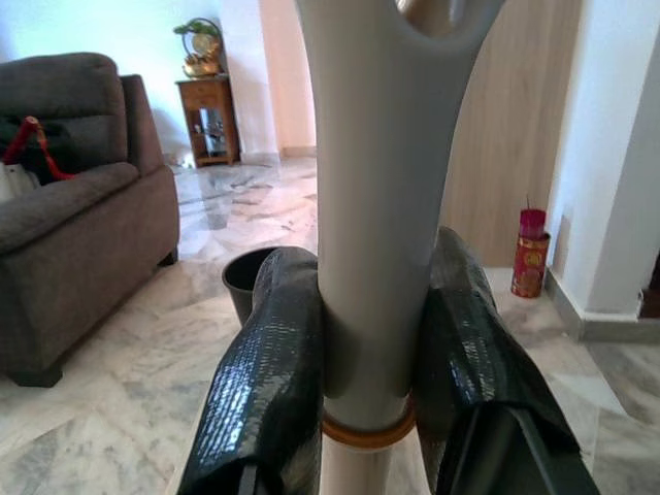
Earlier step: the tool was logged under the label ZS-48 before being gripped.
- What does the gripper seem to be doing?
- Gripping a pale, long-handled tool
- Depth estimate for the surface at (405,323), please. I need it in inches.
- 3.0 inches
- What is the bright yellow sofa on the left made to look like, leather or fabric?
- The sofa is not bright yellow; it is a dull brownish grey and looks like fabric.
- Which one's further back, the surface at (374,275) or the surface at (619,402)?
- the surface at (619,402)
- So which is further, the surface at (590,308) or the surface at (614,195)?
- the surface at (590,308)
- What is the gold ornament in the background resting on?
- It is resting on top of a small wooden cabinet.
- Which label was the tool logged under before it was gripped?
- The tool was logged under the label ZS-48.
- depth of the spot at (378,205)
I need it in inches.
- 2.5 inches
